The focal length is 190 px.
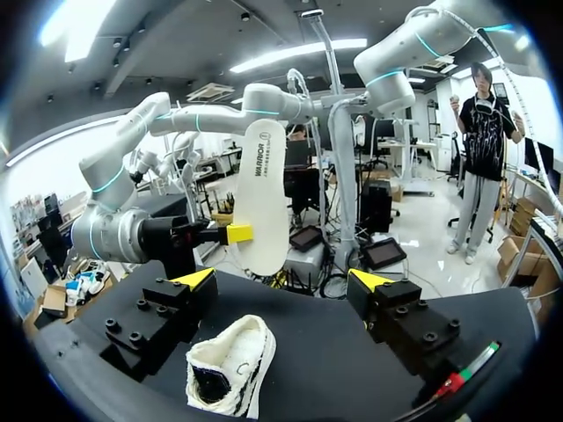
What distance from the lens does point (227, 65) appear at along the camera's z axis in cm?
360.9

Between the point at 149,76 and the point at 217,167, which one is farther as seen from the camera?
the point at 217,167

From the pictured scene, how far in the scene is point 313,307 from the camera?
1.069 ft

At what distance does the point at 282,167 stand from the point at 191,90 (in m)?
5.89

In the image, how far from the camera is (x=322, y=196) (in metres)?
1.16

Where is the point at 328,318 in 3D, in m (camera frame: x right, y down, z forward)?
(0.084, 0.210, 0.294)

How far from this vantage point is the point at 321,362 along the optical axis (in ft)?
0.69

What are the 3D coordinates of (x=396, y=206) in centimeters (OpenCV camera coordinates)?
(167.0, -0.1, 239.2)

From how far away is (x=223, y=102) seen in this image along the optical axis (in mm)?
5441

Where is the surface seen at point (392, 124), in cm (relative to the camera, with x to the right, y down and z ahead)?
(219.1, -164.1, 299.6)

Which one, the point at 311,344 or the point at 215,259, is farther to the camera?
the point at 215,259

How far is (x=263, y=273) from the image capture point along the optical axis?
0.28 meters

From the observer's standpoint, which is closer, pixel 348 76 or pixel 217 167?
pixel 348 76

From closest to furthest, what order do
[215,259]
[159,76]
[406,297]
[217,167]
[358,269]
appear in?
[406,297]
[358,269]
[215,259]
[159,76]
[217,167]

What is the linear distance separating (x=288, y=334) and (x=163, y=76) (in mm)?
5371

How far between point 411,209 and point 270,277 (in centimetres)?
213.4

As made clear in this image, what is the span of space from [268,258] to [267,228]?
48mm

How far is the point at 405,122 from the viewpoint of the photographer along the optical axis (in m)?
2.66

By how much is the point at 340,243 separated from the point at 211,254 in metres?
1.37

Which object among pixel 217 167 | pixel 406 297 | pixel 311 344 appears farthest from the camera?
pixel 217 167

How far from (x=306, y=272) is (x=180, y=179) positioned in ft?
4.99

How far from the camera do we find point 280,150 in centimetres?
28.4

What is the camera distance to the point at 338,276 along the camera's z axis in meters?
1.17
